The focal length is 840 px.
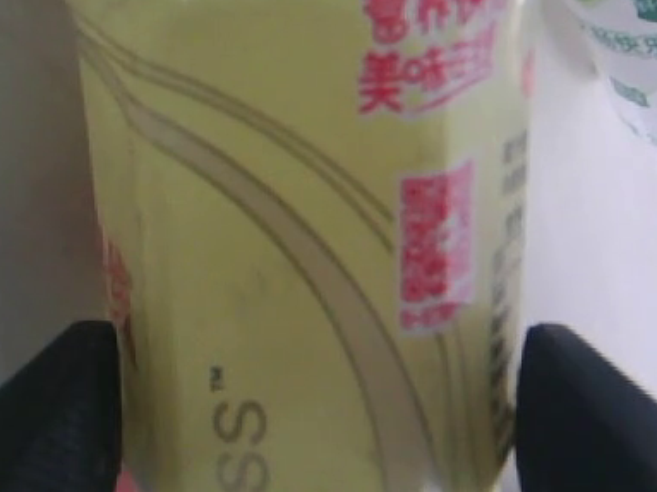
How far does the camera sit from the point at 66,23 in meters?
0.129

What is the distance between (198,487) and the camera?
0.113 metres

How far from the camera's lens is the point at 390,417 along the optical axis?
10.9 cm

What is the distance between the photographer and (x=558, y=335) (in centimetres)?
11.5

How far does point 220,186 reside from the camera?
9.8cm

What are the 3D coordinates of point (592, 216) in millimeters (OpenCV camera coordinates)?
(78, -9, 253)

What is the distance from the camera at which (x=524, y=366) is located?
0.116 metres

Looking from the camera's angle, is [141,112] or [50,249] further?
[50,249]

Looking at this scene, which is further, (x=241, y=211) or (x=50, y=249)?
(x=50, y=249)

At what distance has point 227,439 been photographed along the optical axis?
0.358 feet

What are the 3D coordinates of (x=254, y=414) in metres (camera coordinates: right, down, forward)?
(-0.009, 0.021, 0.107)

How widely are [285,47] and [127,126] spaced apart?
0.023 metres

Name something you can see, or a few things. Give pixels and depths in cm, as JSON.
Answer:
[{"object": "yellow-green bottle", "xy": [282, 203], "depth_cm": 9.8}]

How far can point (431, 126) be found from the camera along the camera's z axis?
0.096 metres

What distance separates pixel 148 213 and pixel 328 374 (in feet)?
0.097

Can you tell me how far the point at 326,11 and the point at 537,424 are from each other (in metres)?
0.060

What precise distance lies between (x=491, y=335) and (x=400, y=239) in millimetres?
21
